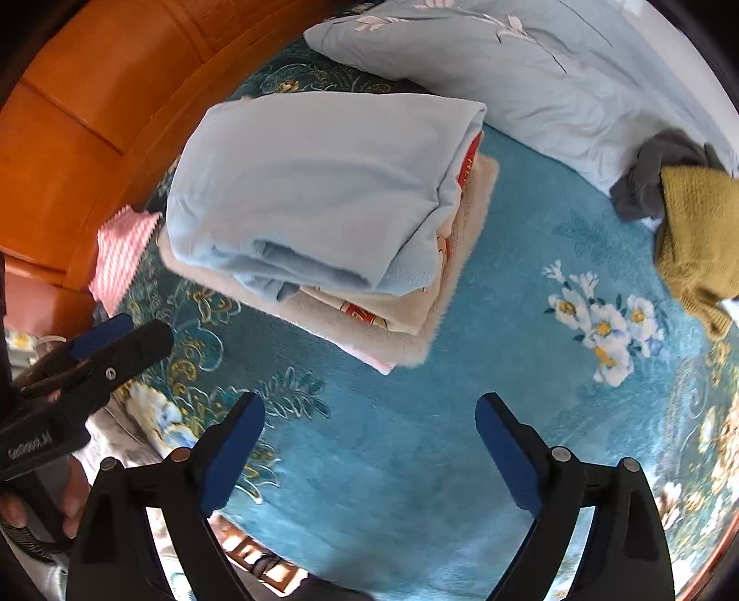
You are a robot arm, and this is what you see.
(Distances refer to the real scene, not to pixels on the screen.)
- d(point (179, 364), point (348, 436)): 24.4 cm
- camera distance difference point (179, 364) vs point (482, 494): 6.9 cm
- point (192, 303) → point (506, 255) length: 40.5 cm
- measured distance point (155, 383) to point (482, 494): 45.5 cm
